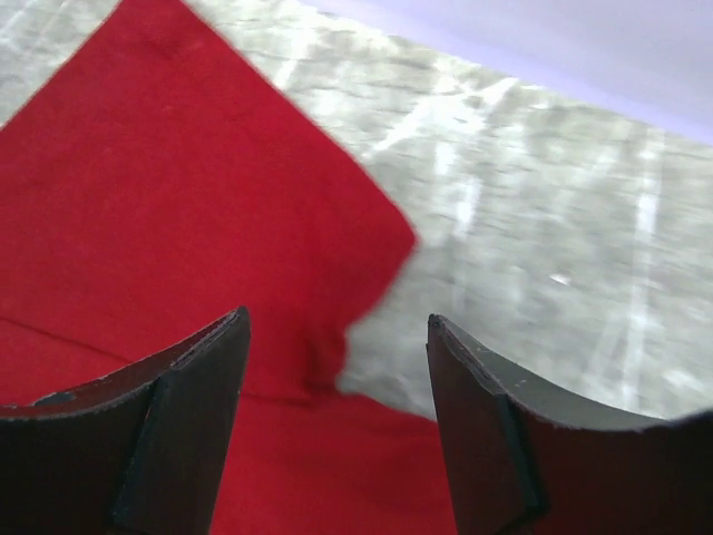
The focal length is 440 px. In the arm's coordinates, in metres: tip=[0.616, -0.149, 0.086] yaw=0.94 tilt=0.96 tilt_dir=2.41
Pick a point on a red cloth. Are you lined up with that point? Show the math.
Red cloth: pixel (172, 195)
Spot straight below the gripper: (324, 316)
Gap right in the picture ≈ -0.072 m
Gap up in the picture ≈ 0.054 m
Picture right, in the arm's axes = (cos(yaw), sin(yaw)) = (cos(0.94), sin(0.94)) = (0.590, 0.808)
Picture up, in the arm's axes = (-sin(yaw), cos(yaw)) = (-0.808, 0.590)
Move = gap right · picture right + gap up · picture up = -0.072 · (0.590, 0.808) + 0.054 · (-0.808, 0.590) = (-0.086, -0.026) m
Goal = tip + move = (0.616, -0.149) + (-0.086, -0.026) = (0.530, -0.175) m
Distance to move = √((-0.086)² + (-0.026)²) = 0.090 m
Lined up (within 0.02 m)? 0.090 ≥ 0.02, so no
